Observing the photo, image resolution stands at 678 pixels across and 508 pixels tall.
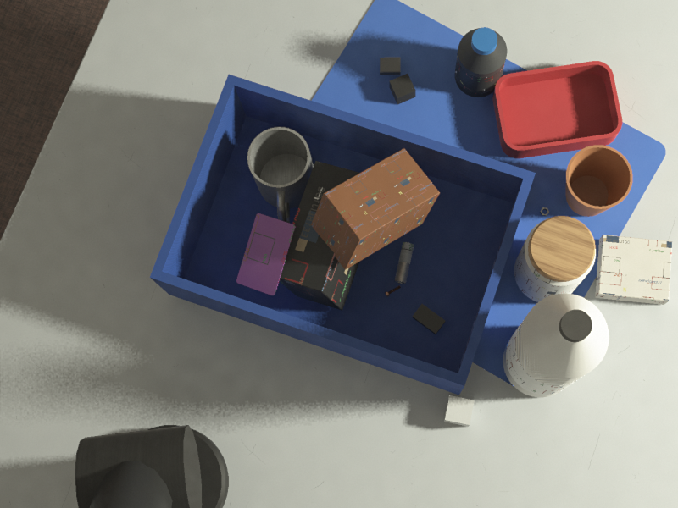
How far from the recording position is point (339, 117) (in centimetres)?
140.2

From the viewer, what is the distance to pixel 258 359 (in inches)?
57.94

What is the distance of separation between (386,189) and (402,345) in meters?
0.22

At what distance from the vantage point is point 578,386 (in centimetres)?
144.6

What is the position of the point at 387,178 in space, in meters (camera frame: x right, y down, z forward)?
(0.055, -0.086, 1.347)

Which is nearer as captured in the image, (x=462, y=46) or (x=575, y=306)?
(x=575, y=306)

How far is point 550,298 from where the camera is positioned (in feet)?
4.03

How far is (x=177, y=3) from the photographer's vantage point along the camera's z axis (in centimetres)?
157.2

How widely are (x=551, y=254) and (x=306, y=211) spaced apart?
11.32 inches

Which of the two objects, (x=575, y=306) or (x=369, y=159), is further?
(x=369, y=159)

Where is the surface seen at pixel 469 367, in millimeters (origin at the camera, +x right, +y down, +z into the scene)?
(145, 127, 1335)

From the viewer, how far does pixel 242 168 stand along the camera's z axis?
1.52 m

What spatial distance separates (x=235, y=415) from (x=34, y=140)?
1183 millimetres

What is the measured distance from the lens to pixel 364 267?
1483 mm

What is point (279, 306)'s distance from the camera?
1479 mm

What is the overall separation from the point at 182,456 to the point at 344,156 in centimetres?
47.5
